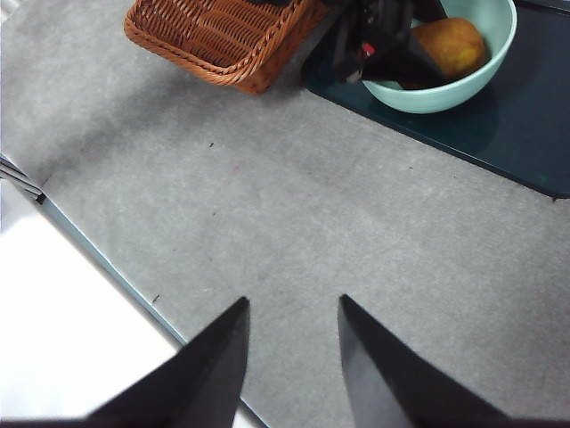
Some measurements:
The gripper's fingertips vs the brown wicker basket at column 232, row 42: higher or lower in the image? lower
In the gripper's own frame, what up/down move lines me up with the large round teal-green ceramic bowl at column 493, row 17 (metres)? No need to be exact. 0.10m up
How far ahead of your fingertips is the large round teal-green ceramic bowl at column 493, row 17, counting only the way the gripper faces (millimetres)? 236mm
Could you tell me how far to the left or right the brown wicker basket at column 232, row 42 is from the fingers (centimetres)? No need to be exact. 6cm left
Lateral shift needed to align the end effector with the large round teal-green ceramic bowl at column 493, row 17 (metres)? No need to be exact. 0.15m right
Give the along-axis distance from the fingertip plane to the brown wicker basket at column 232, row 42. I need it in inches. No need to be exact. 15in
